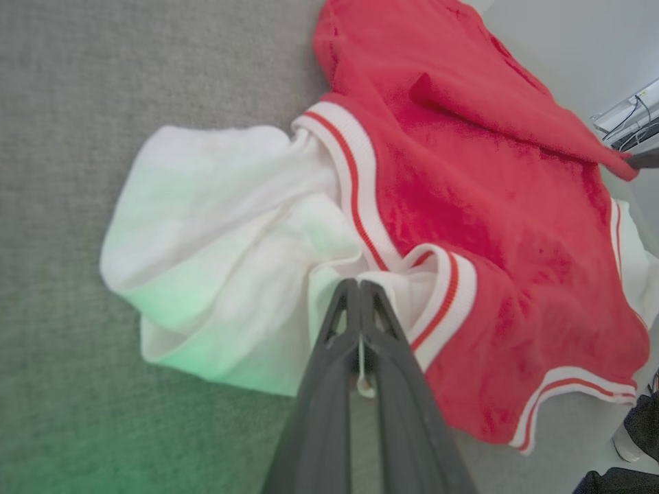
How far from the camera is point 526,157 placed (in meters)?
0.236

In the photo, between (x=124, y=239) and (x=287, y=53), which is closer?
(x=124, y=239)

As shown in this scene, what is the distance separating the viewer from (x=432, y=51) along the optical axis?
19.6 cm

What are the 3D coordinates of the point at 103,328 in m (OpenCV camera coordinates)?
(-0.057, 0.021, 0.090)

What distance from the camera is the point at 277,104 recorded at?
13.9 centimetres

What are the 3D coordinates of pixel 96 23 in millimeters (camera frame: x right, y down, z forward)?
(-80, -76, 117)

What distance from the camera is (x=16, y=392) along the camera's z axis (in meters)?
0.079

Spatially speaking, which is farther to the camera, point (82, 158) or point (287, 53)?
point (287, 53)

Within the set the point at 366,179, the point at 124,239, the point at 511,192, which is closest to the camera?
the point at 124,239

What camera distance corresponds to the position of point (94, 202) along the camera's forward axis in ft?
0.318

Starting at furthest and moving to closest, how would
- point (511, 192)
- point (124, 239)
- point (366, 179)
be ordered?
point (511, 192) > point (366, 179) > point (124, 239)

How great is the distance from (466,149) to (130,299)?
18.4 centimetres

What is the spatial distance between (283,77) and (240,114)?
3.3cm

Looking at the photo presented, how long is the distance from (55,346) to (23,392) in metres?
0.011

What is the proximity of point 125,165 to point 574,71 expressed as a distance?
44.24 inches

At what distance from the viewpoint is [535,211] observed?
0.702 feet

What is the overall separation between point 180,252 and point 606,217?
34.1 cm

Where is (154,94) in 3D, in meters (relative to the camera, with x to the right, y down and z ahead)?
(-0.058, -0.051, 0.116)

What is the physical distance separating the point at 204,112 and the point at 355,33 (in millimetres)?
100

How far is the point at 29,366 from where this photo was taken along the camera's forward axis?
81 millimetres

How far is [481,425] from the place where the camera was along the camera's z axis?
141 millimetres

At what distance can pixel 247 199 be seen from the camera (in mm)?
115
